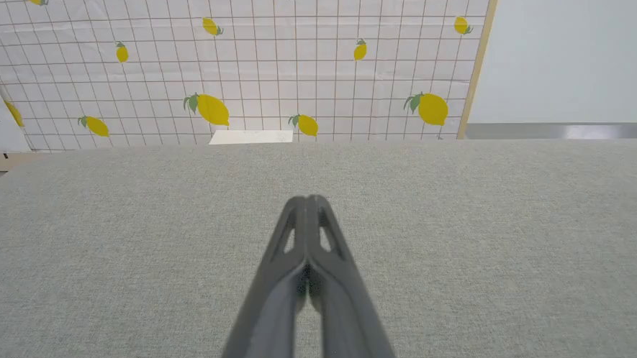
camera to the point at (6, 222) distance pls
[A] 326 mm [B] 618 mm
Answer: A
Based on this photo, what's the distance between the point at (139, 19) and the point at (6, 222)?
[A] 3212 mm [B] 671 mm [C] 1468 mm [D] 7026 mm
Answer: B
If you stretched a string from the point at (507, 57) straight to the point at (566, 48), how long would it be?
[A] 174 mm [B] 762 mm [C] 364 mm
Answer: A
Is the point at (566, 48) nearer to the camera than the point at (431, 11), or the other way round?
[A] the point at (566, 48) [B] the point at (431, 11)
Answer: B
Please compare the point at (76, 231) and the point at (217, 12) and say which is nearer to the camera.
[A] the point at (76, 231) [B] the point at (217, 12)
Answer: A
